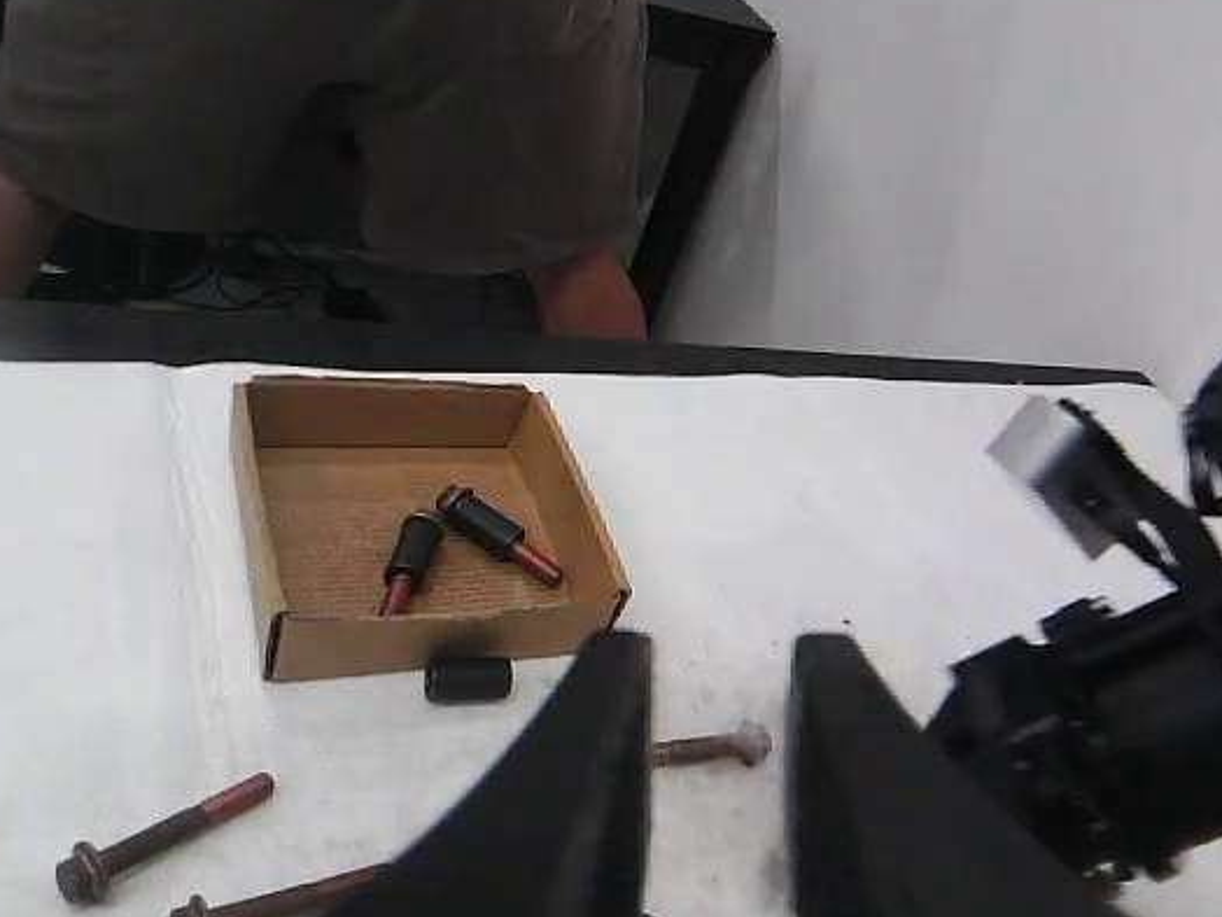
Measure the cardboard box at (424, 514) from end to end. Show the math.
Physical size: about 15.7 cm
Opposite edges: (246, 532), (590, 498)
Size in the image = sqrt((590 - 246)^2 + (532 - 498)^2) = 346 px
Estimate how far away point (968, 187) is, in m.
1.15
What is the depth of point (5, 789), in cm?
39.7
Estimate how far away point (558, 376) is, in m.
0.71
